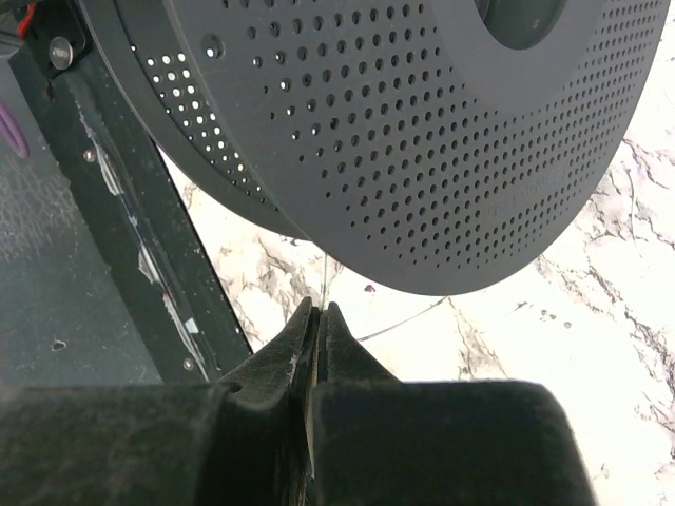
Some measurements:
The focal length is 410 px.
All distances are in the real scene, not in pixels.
What is the direct line distance between the spot at (546, 18) and the spot at (24, 111)? Just about 53.0 cm.
How far apart are the spot at (654, 327) and the spot at (496, 458) in real space, point to point? Straight line: 34.1 cm.
Tell me how far into the scene the spot at (179, 53) sits, measured from the camera. 11.8 cm.
Please identify which of the spot at (496, 458) and the spot at (24, 111) is nearest the camera. The spot at (496, 458), it seems.
how far away is the spot at (636, 389) from the camera in this shot The depth is 30.5 cm.
How far from the camera would you say the spot at (257, 25) is? Its depth is about 6.5 cm.
Quick one: depth of the spot at (546, 18)? 11.7 cm.
How far is the spot at (257, 25) to the spot at (179, 53)? I'd say 6.7 cm.
